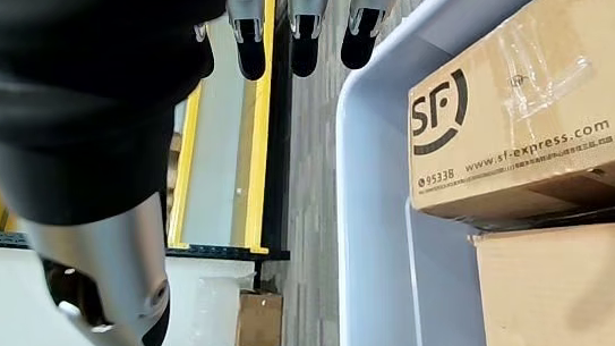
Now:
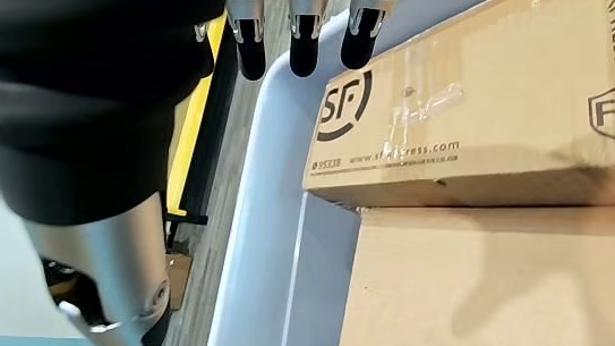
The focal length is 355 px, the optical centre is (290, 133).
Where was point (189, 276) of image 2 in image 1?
[283, 315]
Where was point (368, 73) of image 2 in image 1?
[457, 72]
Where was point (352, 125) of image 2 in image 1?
[456, 130]
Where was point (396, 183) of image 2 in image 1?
[533, 183]
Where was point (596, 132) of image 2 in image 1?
out of view
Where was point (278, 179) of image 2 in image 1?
[377, 202]
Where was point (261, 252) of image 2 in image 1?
[378, 283]
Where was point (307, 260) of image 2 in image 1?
[429, 285]
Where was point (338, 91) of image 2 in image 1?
[425, 99]
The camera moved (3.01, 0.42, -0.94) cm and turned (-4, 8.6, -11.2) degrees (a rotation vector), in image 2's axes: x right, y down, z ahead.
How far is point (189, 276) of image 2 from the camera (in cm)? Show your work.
Match in image 1: (283, 315)
Lens distortion: small
Corrected for the turn = (283, 315) rotated by (4, -8.6, 11.2) degrees = (198, 278)
Shift in x = 198 - 189 = 9 px, too small to triangulate
Depth: about 111.2 cm
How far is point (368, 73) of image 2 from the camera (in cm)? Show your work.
Match in image 1: (457, 72)
Lens distortion: small
Corrected for the turn = (457, 72) rotated by (4, -8.6, 11.2) degrees = (408, 78)
Shift in x = 408 - 368 = 40 px
Pixels from centre = 408 - 290 = 118 px
Depth = (focal length * move right - pixels from centre * move ahead) / shift = (355 * 3.01 - 118 * (-0.94)) / 40 = (1068.55 - (-110.92)) / 40 = 1179.47 / 40 = 29.5 cm
